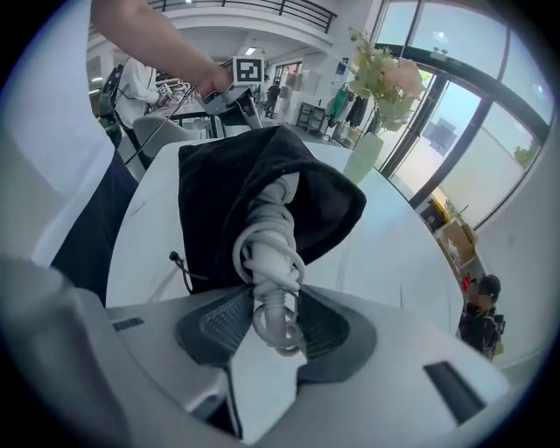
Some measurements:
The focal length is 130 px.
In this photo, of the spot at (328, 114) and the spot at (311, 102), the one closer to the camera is the spot at (328, 114).
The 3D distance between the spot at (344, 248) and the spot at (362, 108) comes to 3.1 m.
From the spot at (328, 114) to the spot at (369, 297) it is 3.5 m.
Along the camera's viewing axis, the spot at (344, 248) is 0.2 m out.
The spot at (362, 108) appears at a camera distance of 1.9 m.
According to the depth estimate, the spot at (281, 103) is 3.4 m from the camera.
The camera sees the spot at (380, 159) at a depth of 2.1 m.
